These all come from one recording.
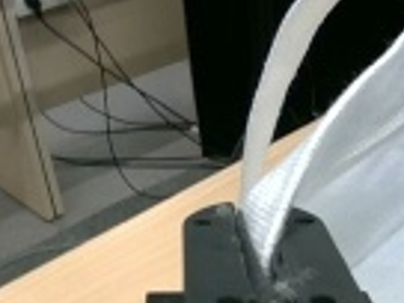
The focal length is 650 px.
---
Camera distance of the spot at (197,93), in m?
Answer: 1.75 m
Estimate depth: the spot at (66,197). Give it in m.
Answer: 2.16 m
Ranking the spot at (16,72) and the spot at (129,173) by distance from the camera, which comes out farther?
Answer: the spot at (129,173)
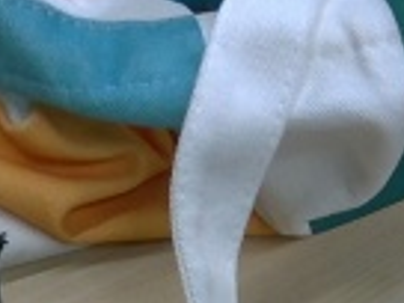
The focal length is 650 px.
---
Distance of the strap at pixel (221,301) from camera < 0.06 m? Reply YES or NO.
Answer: NO
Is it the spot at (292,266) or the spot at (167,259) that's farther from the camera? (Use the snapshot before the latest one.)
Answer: the spot at (167,259)
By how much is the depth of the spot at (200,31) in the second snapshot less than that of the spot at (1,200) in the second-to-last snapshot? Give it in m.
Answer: 2.02 m
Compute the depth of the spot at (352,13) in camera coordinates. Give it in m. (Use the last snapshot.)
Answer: 0.16 m
